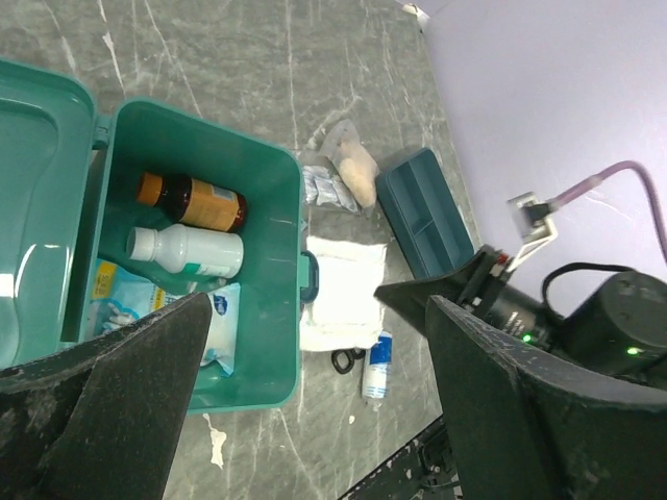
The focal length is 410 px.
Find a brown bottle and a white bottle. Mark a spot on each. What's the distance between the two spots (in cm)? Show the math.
Brown bottle: at (193, 202), depth ≈ 37.9 cm
White bottle: at (193, 250), depth ≈ 36.9 cm
Gap in the image plane ≈ 4.5 cm
Depth gap = 37.9 - 36.9 = 1.0 cm
Straight-line distance = sqrt(gap in the image plane^2 + depth gap^2) = sqrt(4.5^2 + 1.0^2) = 4.6 cm
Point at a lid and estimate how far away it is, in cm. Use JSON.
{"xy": [47, 109], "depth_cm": 26.4}
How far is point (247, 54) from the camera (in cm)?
51.3
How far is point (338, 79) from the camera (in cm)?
61.6
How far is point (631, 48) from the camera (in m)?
0.628
